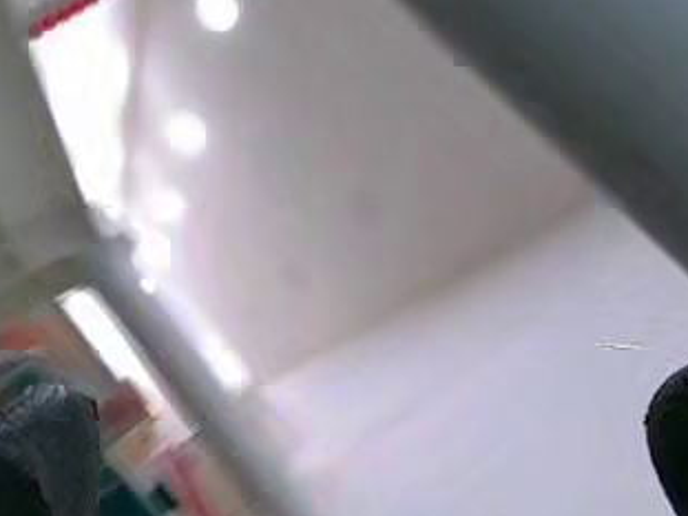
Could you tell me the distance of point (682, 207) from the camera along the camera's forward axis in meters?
0.09

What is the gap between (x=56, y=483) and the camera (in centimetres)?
8.6

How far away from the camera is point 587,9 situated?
0.09 m

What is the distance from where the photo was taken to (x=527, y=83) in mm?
97

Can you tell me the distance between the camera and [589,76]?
9.1 centimetres

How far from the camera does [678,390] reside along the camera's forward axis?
100 millimetres

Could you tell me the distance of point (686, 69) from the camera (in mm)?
86
